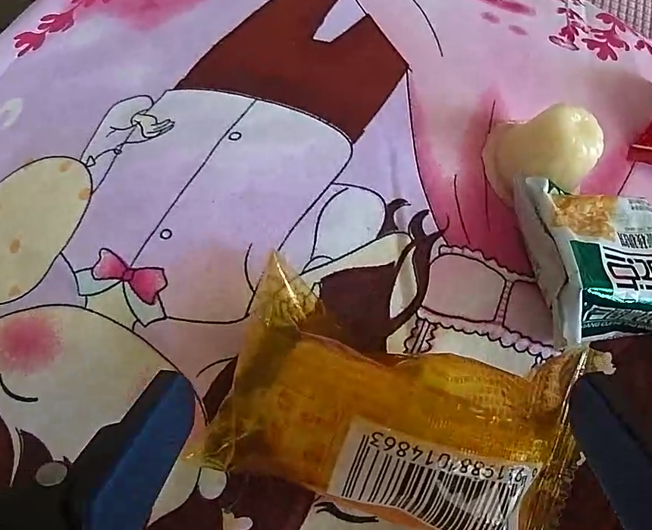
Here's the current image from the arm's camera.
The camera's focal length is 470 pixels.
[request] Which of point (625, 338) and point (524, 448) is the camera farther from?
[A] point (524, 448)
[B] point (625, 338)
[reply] [B]
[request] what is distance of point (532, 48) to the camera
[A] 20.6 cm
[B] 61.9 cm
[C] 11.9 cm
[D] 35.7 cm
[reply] [A]
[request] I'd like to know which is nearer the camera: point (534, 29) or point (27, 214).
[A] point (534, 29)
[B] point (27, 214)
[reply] [B]
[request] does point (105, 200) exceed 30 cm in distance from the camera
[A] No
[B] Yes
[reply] [A]
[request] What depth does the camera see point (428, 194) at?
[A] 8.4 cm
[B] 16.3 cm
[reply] [B]
